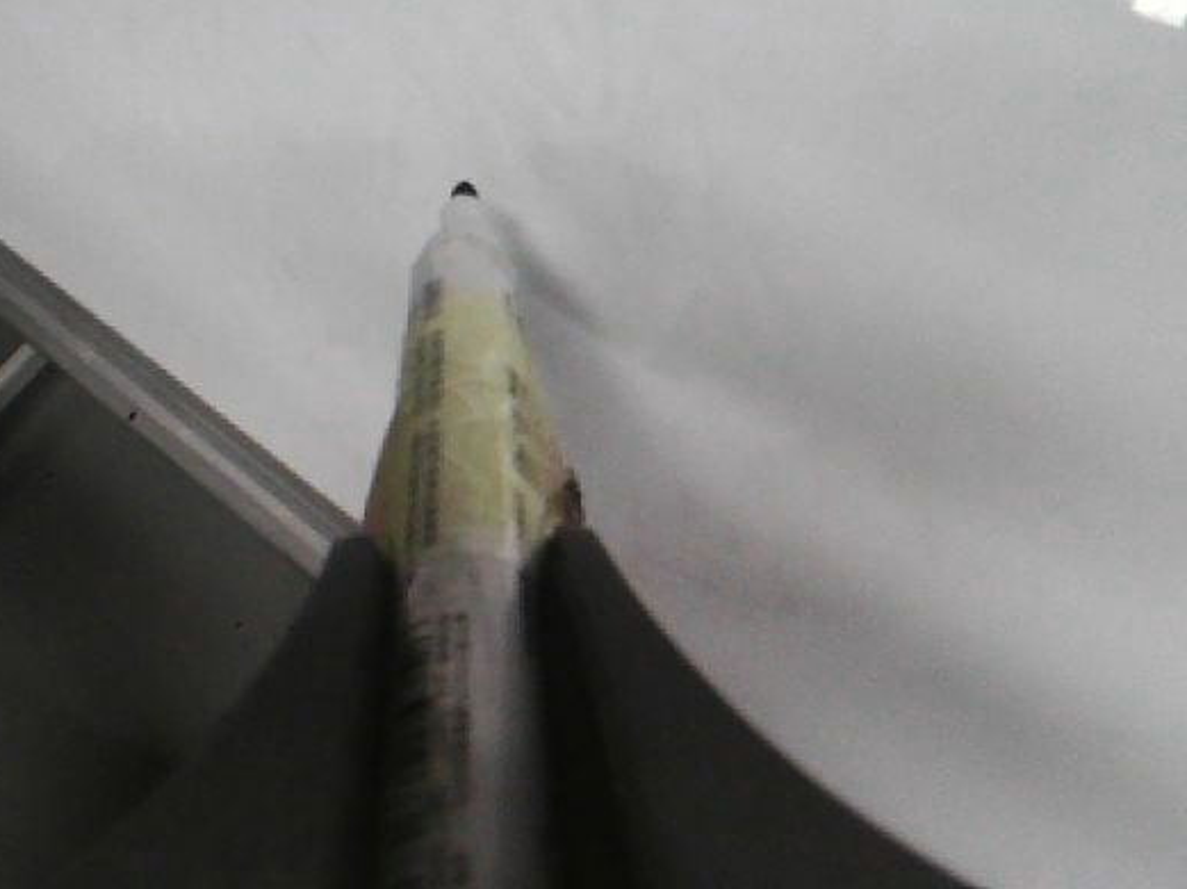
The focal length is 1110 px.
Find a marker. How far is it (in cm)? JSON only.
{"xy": [475, 484], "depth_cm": 11.5}
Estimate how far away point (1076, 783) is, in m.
0.17
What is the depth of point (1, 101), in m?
0.28
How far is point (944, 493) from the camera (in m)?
0.17
